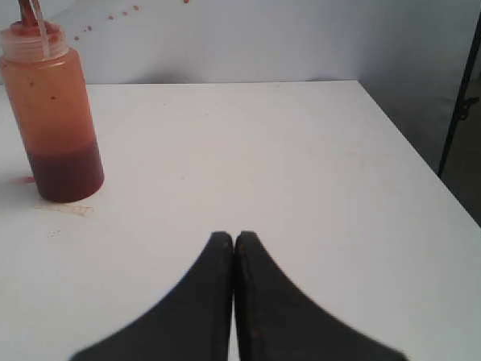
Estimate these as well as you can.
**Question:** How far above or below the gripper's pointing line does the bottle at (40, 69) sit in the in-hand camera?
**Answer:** Measured in the wrist cam image, the bottle at (40, 69)'s vertical distance from the end effector's aim line is 1.3 in up.

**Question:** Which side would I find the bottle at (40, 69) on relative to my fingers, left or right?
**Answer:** In the photo, the bottle at (40, 69) is found to the left of the gripper.

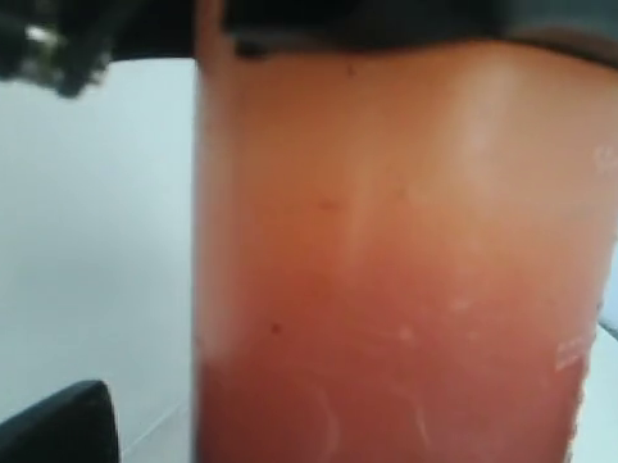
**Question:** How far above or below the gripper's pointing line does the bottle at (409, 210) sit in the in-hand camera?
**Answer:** Measured in the wrist cam image, the bottle at (409, 210)'s vertical distance from the end effector's aim line is 2.2 in up.

